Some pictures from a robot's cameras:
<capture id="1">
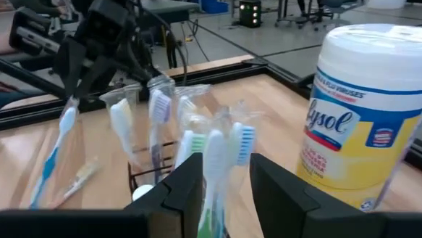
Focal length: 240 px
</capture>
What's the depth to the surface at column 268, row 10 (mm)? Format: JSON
{"result_mm": 5153}
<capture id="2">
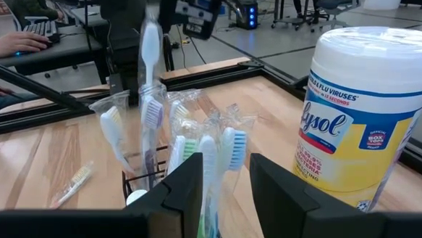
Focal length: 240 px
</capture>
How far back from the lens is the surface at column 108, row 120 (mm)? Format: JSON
{"result_mm": 183}
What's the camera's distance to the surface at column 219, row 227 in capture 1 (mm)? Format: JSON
{"result_mm": 177}
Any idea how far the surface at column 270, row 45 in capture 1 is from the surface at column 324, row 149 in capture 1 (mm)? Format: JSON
{"result_mm": 3855}
